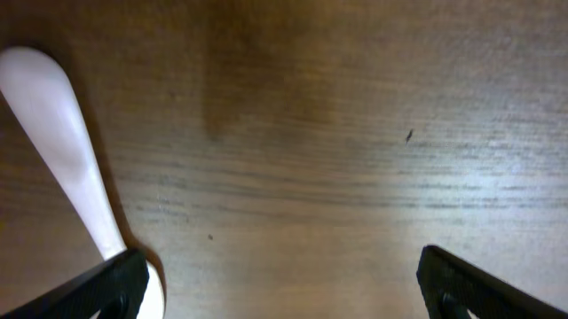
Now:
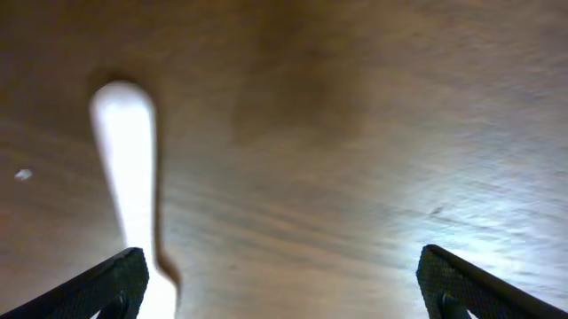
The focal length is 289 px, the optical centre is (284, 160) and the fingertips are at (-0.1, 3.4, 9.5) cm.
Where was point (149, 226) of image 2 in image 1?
[107, 211]
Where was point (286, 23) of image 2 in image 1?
out of view
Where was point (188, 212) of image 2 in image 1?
[147, 185]
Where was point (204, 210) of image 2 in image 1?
[163, 180]
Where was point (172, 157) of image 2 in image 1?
[109, 128]
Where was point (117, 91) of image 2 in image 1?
[24, 65]
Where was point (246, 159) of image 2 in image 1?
[191, 114]
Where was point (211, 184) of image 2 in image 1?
[162, 149]
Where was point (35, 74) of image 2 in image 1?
out of view
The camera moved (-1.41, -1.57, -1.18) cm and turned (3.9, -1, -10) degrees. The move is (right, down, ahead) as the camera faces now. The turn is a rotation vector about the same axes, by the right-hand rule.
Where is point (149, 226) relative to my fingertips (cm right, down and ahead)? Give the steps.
Same point in image 1: (107, 211)
Lens distortion: small
With the camera's turn undone = (107, 211) rotated by (-3.9, 1, 10) degrees = (104, 199)
Parallax in x = 104 - 149 = -45 px
Pixels from centre = 104 - 284 = -180 px
Depth = (focal length · move right - pixels from centre · move ahead) / parallax = (289 · (-1.41) - (-180) · (-1.18)) / (-45) = (-407.49 - 212.4) / (-45) = -619.89 / (-45) = 13.8 cm
Right of the camera = (x - centre x) · depth / focal length = (149 - 284) · 13.8 / 289 = -6.4 cm
Down from the camera = (y - centre y) · depth / focal length = (226 - 160) · 13.8 / 289 = 3.2 cm
Offset = (right, down, depth) - fingertips = (-6.4, 3.2, 13.8) - (-0.1, 3.4, 9.5) = (-6.3, -0.2, 4.3) cm
Between the fingers? no
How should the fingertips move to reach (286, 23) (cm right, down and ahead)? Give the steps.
Same point in image 1: out of view, so can't triangulate
Depth ≈ 9.9 cm
Right of the camera = (x - centre x) · depth / focal length = (286 - 284) · 9.9 / 289 = 0.1 cm
Down from the camera = (y - centre y) · depth / focal length = (23 - 160) · 9.9 / 289 = -4.7 cm
Offset = (right, down, depth) - fingertips = (0.1, -4.7, 9.9) - (-0.1, 3.4, 9.5) = (0.2, -8.1, 0.4) cm
Between the fingers? no
